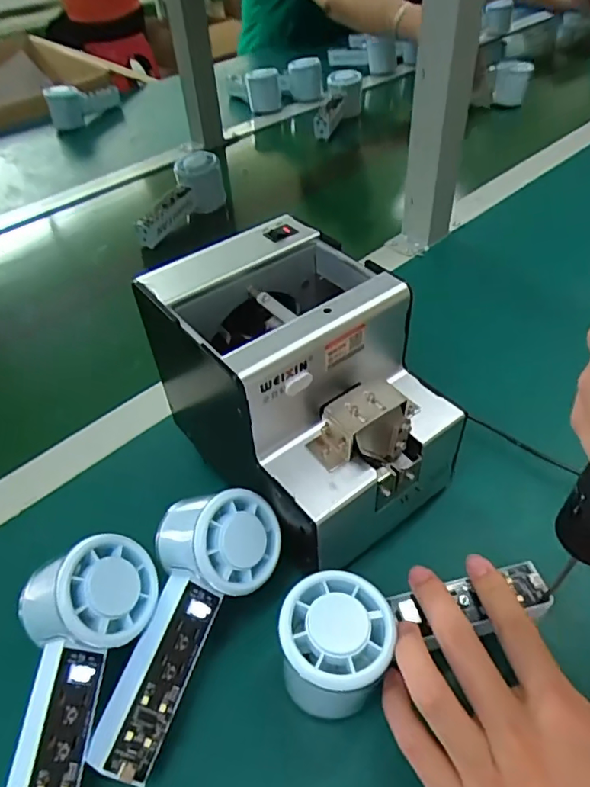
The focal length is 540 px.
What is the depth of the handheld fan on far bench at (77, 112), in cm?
100.4
